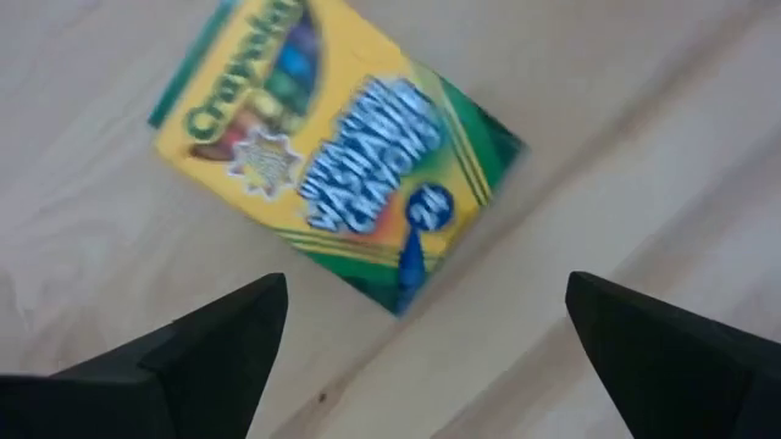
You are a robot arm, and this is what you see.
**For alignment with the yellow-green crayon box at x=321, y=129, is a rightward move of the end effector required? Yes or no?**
No

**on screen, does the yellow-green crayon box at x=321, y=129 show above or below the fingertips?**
Above

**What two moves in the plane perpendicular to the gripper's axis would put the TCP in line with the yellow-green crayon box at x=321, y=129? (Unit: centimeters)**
Left by 3.3 cm, up by 4.0 cm

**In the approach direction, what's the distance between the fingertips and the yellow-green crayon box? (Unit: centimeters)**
About 3.1 cm

